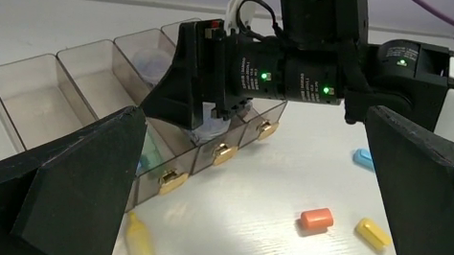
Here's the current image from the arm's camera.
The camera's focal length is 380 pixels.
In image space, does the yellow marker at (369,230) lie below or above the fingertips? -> below
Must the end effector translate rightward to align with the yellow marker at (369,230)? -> yes
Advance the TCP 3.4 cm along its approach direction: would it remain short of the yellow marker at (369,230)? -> yes
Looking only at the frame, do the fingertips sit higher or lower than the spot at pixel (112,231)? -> higher
